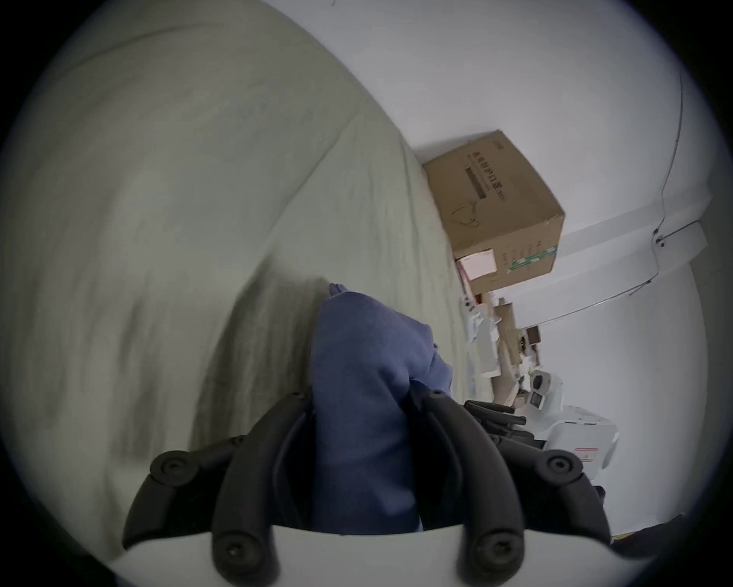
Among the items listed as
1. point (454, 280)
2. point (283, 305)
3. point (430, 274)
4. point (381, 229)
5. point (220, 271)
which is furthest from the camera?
point (454, 280)

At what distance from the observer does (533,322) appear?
7.955ft

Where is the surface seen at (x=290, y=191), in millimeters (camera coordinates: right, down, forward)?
(-57, -77, 147)

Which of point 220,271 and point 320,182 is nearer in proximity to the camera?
point 220,271

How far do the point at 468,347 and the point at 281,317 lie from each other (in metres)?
0.598

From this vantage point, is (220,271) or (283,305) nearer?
(220,271)

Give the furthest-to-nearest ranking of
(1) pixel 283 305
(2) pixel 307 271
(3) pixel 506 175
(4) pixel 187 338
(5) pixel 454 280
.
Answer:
(3) pixel 506 175 → (5) pixel 454 280 → (2) pixel 307 271 → (1) pixel 283 305 → (4) pixel 187 338

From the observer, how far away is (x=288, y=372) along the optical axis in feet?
0.355

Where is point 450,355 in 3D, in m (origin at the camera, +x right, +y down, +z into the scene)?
(0.158, 0.116, 0.382)

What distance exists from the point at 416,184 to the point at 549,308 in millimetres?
2933

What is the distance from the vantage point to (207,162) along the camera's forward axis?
0.299ft

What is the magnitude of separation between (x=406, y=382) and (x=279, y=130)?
0.715 ft

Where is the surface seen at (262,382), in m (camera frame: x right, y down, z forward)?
(-0.051, 0.044, 0.094)

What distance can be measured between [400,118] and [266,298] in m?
1.085

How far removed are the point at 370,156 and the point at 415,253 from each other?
18.3 cm

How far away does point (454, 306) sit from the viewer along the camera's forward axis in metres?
0.523

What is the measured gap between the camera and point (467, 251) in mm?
789

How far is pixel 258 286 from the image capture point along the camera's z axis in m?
0.109

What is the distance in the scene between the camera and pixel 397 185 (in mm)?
410

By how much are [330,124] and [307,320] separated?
27.1 centimetres

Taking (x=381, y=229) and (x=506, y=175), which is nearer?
(x=381, y=229)

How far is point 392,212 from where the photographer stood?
0.321 m

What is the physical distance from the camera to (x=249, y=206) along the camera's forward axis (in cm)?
11.4
